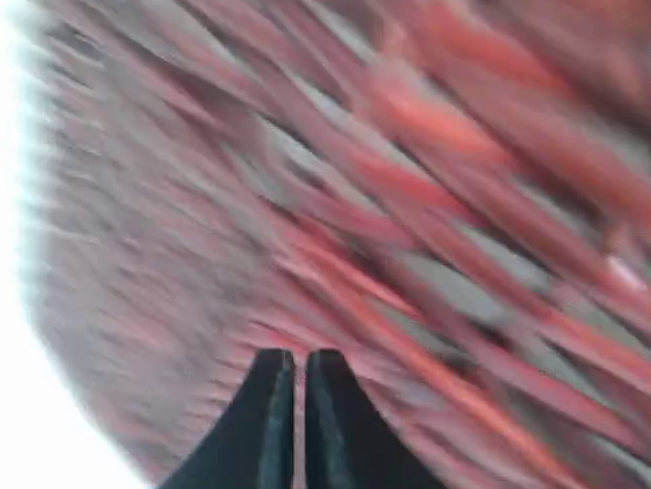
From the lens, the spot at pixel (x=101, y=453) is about 0.29 meters away.
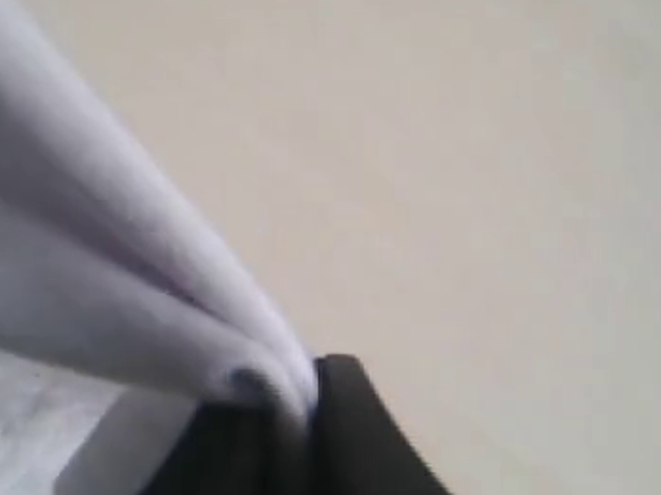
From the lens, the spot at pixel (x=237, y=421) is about 0.10 meters away.
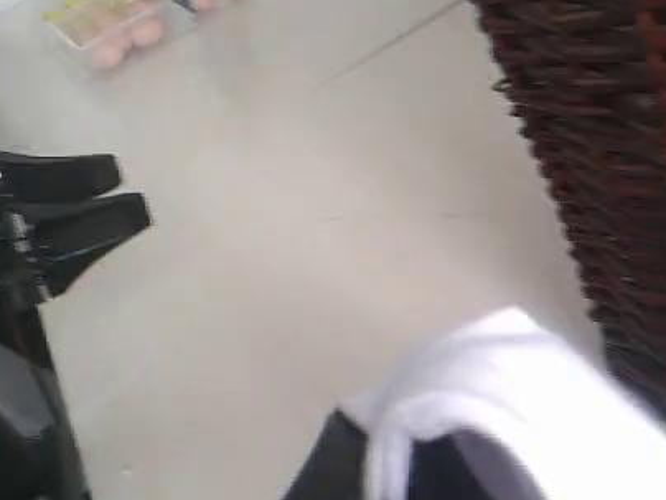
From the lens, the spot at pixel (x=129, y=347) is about 0.70 meters away.
